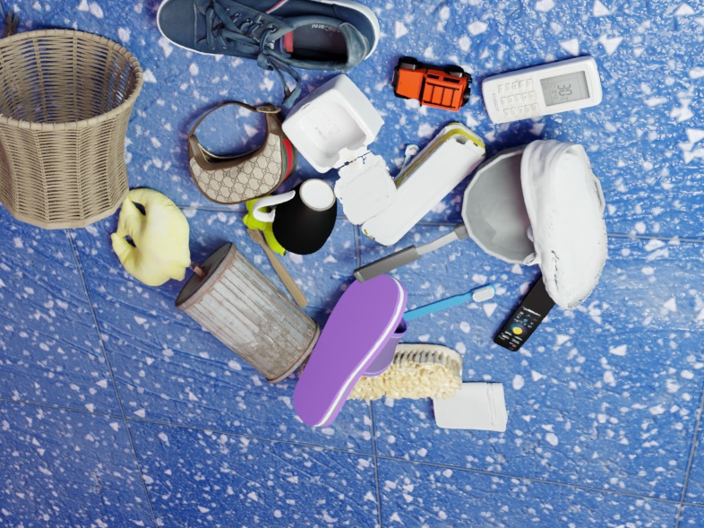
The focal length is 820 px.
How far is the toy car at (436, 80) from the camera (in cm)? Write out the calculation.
Opposite edges: (393, 77), (470, 90)
True size across the view ≈ 9.8 cm
Size in the image = √((470 − 393)² + (90 − 77)²) = 78 px
Depth = focal length × true size / size in the image = 820 × 9.8 / 78 = 103.0 cm
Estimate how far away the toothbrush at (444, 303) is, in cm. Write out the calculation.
Opposite edges: (405, 319), (496, 289)
True size across the view ≈ 14.4 cm
Size in the image = √((496 − 405)² + (319 − 289)²) = 96 px
Depth = focal length × true size / size in the image = 820 × 14.4 / 96 = 123.0 cm
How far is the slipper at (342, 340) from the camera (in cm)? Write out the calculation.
Opposite edges: (389, 275), (313, 426)
True size across the view ≈ 25.7 cm
Size in the image = √((389 − 313)² + (426 − 275)²) = 169 px
Depth = focal length × true size / size in the image = 820 × 25.7 / 169 = 124.7 cm
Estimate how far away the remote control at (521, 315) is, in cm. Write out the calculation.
Opposite edges: (542, 279), (495, 343)
True size across the view ≈ 11.5 cm
Size in the image = √((542 − 495)² + (343 − 279)²) = 79 px
Depth = focal length × true size / size in the image = 820 × 11.5 / 79 = 119.4 cm
